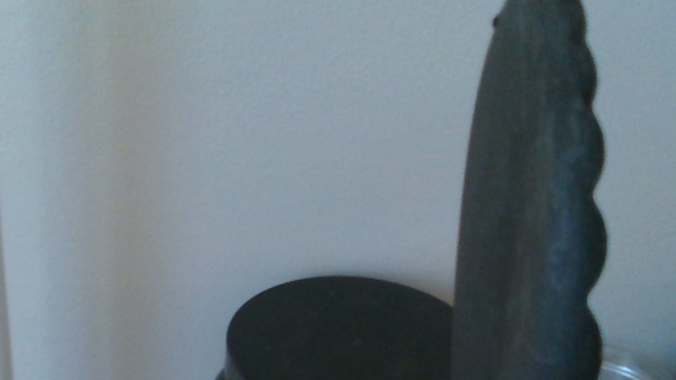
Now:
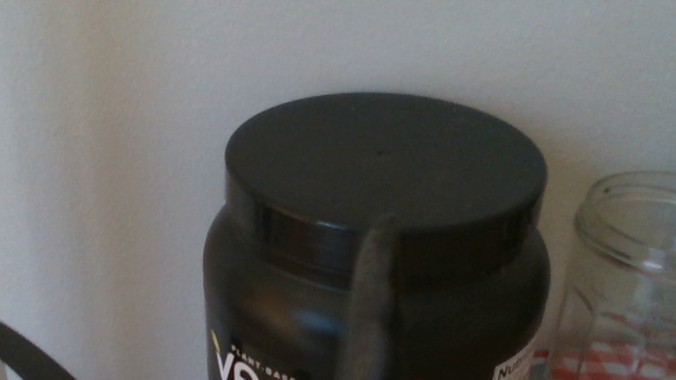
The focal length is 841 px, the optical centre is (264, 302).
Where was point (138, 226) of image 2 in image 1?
[142, 375]
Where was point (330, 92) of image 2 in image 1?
[312, 274]
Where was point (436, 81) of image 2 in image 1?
[401, 268]
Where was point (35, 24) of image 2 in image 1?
[68, 216]
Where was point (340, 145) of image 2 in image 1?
[319, 331]
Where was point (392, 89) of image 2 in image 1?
[365, 273]
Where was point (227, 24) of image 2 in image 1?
[228, 220]
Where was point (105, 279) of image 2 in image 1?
out of view
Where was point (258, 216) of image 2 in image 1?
out of view
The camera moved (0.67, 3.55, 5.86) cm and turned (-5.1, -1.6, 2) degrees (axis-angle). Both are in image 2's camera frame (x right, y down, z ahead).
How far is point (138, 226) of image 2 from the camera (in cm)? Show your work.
In image 1: (142, 375)
Lens distortion: small
Without the rotation = (142, 375) rotated by (5.1, 1.6, -2) degrees = (168, 304)
Shift in y = 304 − 226 = 78 px
Pixels from centre = 304 − 302 = 2 px
Depth = (focal length × move down − pixels from centre × move ahead) / shift = (841 × 3.55 − 2 × 5.86) / 78 = (2985.55 − 11.72) / 78 = 2973.83 / 78 = 38.1 cm
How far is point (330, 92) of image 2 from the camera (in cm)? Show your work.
In image 1: (312, 274)
Lens distortion: small
Without the rotation = (312, 274) rotated by (5.1, 1.6, -2) degrees = (334, 196)
Shift in y = 196 − 92 = 104 px
Pixels from centre = 196 − 302 = -106 px
Depth = (focal length × move down − pixels from centre × move ahead) / shift = (841 × 3.55 − (-106) × 5.86) / 104 = (2985.55 − (-621.16)) / 104 = 3606.71 / 104 = 34.7 cm
